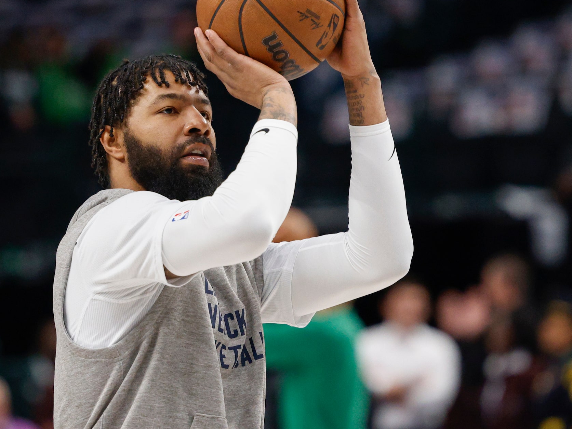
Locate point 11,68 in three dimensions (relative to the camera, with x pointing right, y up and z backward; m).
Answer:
(-2.66, 1.41, -21.10)

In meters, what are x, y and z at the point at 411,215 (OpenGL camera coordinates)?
(0.97, -0.01, -16.86)

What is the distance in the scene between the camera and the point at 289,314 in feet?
16.4

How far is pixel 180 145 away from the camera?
4619mm

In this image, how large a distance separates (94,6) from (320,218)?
11.5m

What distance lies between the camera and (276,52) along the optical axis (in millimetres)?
4849

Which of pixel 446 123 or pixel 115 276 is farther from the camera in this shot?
pixel 446 123

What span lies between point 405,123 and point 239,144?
2.51 m

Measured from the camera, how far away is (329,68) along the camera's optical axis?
74.4ft

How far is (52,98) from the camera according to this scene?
67.7 ft

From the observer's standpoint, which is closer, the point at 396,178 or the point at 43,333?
the point at 396,178

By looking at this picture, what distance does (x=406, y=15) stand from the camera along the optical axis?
2512 centimetres

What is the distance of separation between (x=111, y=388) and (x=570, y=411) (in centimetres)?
957

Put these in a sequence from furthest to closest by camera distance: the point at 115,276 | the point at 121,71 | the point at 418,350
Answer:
the point at 418,350 > the point at 121,71 > the point at 115,276

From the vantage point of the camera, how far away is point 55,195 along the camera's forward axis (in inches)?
705

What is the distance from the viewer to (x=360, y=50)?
498 cm

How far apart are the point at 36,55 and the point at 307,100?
9.40 feet

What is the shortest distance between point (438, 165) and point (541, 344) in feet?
12.1

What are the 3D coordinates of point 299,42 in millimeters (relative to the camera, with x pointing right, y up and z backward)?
(31, 384, -4881)

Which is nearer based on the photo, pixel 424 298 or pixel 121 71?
pixel 121 71

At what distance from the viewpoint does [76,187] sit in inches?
700

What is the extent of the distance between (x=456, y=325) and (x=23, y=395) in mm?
3798

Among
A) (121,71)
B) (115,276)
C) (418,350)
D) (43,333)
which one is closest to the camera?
(115,276)
